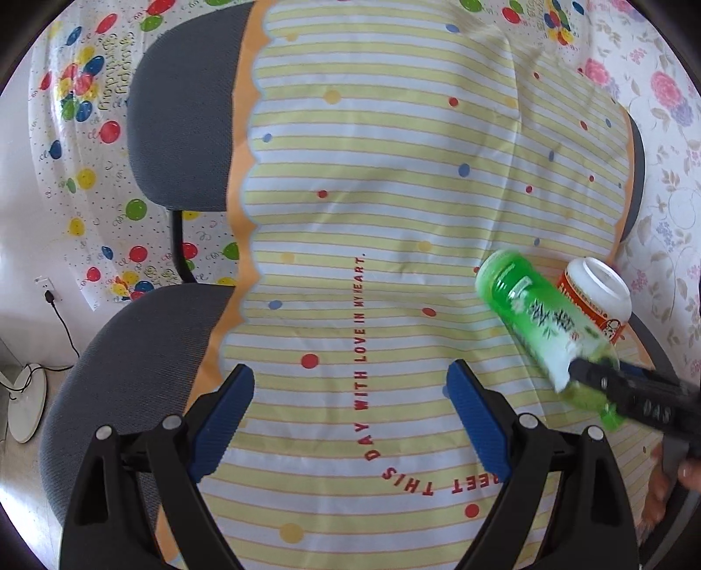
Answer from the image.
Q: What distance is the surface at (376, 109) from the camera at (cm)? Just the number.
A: 20.1
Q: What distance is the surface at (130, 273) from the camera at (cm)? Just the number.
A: 45.0
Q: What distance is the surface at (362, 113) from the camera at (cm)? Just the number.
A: 20.4
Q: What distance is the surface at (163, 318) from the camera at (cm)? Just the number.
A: 24.4
